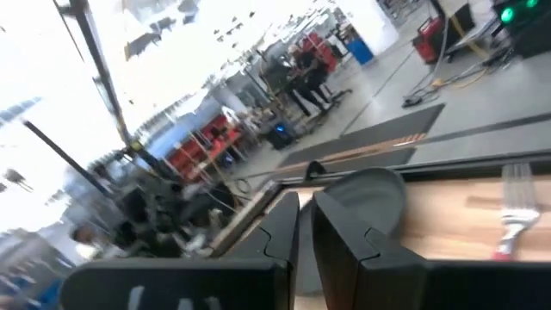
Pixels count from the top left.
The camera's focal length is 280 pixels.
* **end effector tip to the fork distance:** 11.4 inches
